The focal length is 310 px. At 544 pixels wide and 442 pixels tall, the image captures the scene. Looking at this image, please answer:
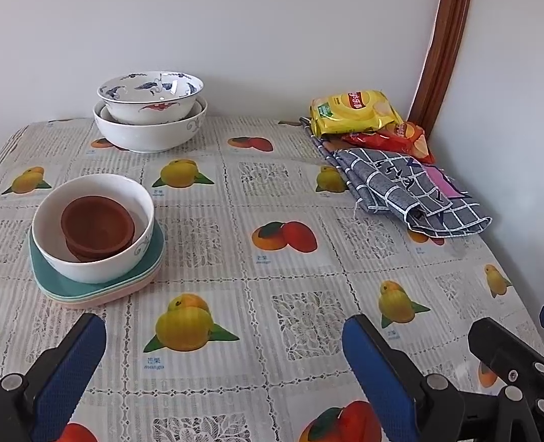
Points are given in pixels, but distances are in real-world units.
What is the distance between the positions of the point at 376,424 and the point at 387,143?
0.519 meters

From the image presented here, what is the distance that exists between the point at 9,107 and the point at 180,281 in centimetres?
56.8

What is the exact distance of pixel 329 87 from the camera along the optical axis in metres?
0.667

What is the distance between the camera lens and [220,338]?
10.64 inches

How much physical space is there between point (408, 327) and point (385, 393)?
0.280 meters

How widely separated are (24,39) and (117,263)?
54.9cm

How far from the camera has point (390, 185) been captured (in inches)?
16.91

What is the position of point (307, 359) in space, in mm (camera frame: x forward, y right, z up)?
(271, 37, -129)

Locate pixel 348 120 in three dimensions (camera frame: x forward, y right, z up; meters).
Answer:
(0.573, 0.153, 0.193)

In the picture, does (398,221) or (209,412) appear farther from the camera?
(398,221)

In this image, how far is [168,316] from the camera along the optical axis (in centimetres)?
27.5

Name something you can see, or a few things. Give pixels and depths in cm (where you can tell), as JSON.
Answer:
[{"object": "table", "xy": [229, 194], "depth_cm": 42.9}, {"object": "folded grey checked cloth", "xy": [405, 194], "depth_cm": 41.5}, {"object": "larger white bowl", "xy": [148, 133], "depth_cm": 41.4}, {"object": "blue-patterned bowl", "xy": [151, 96]}, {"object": "brown bowl", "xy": [98, 227], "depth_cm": 26.1}]

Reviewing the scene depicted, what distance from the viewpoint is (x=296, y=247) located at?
37.9cm

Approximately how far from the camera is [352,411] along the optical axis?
23.9 cm

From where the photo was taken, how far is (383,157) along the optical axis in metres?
0.525

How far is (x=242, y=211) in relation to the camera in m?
0.408

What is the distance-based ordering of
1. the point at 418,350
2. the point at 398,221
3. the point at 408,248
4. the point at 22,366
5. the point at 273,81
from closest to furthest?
the point at 22,366, the point at 418,350, the point at 408,248, the point at 398,221, the point at 273,81
